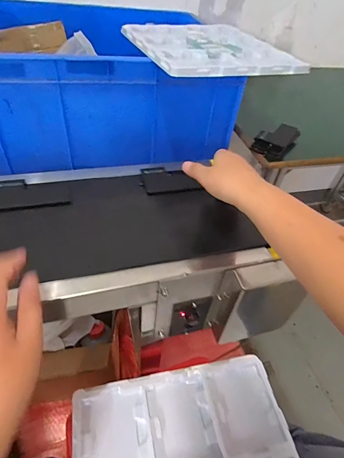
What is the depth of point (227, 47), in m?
0.609
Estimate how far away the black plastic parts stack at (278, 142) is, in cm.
67.0
